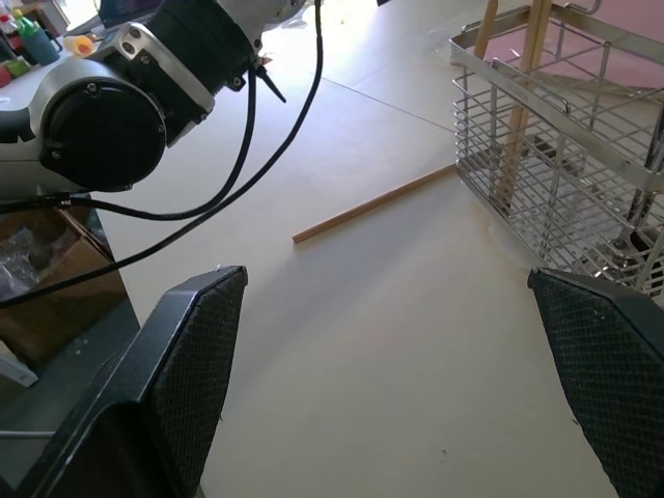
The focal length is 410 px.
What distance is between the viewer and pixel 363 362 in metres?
0.29

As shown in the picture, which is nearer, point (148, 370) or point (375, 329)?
point (148, 370)

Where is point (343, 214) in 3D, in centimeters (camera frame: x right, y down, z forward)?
(1.7, -3.4, 40.2)

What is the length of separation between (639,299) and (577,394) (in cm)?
2.3

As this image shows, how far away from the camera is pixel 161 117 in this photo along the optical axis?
0.769 feet

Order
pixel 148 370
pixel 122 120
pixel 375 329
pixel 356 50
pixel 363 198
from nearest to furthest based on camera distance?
pixel 148 370 → pixel 122 120 → pixel 375 329 → pixel 363 198 → pixel 356 50

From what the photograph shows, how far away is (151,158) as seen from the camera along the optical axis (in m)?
0.24

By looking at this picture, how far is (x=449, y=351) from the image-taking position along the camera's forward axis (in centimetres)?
28.2

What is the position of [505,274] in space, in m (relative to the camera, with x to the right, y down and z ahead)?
(0.138, 0.020, 0.314)

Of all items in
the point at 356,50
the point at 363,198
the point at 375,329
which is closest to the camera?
the point at 375,329

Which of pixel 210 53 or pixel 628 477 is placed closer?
pixel 628 477

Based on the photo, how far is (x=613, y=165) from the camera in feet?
0.64

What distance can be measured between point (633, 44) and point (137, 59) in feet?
0.96

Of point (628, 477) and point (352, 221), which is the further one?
point (352, 221)

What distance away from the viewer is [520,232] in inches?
13.28

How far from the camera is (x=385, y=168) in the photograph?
45.0 cm

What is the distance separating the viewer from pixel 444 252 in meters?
0.35

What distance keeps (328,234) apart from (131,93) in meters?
0.22

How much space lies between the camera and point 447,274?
1.083 feet

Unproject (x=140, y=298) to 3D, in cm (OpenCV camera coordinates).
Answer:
(-18.1, 4.8, 39.7)

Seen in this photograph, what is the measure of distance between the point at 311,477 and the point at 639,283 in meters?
0.22

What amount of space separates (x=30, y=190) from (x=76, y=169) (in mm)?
34

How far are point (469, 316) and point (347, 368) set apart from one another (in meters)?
0.10
